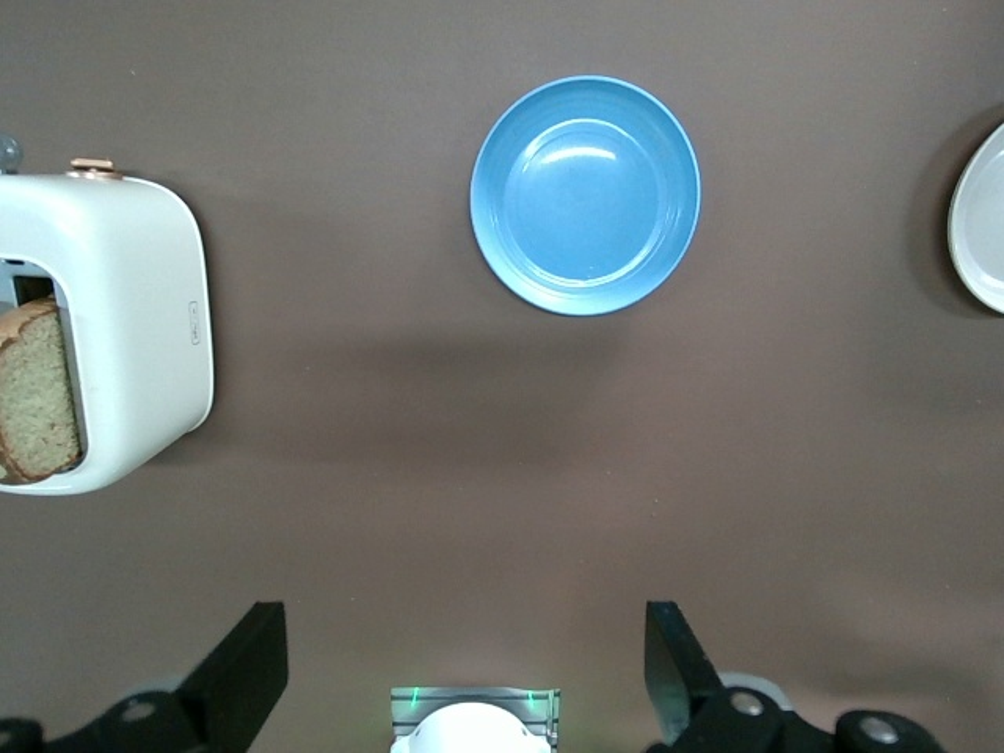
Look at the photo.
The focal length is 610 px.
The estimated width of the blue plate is 200 mm.
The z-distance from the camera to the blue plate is 541 mm.
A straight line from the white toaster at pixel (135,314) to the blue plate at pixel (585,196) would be 374 mm long.
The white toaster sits 438 mm from the camera.
